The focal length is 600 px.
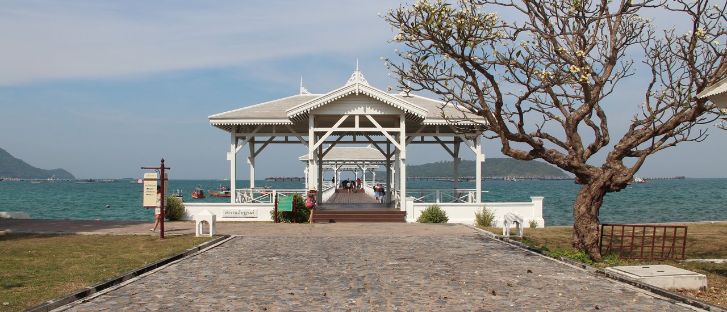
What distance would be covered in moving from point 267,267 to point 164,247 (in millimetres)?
3895

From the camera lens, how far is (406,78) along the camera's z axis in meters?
12.6

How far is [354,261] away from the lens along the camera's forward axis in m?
11.8

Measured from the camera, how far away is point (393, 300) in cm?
828

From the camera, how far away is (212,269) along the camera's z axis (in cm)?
1080

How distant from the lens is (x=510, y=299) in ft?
27.6

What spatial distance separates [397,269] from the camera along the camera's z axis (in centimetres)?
1091

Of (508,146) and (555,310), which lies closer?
(555,310)

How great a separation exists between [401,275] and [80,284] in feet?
16.6

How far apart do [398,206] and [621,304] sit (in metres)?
17.0

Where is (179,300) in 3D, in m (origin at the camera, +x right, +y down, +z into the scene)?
(-2.51, 1.98, 8.12)

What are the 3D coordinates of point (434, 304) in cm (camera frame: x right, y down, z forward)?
(95, 201, 803)

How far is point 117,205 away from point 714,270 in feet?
216

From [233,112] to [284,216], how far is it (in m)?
5.66

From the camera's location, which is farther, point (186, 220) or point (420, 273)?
point (186, 220)

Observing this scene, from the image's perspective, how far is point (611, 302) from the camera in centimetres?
818

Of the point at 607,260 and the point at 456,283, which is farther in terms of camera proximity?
the point at 607,260

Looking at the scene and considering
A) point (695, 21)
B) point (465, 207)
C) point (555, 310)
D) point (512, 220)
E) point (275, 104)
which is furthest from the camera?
point (275, 104)

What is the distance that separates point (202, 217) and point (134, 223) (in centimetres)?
628

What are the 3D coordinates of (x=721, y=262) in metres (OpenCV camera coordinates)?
(7.01, 2.10, 11.67)

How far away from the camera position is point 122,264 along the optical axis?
431 inches

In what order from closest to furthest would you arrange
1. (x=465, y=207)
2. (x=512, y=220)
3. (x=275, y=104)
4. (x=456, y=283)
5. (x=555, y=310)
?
(x=555, y=310)
(x=456, y=283)
(x=512, y=220)
(x=465, y=207)
(x=275, y=104)

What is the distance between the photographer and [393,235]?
56.2 feet
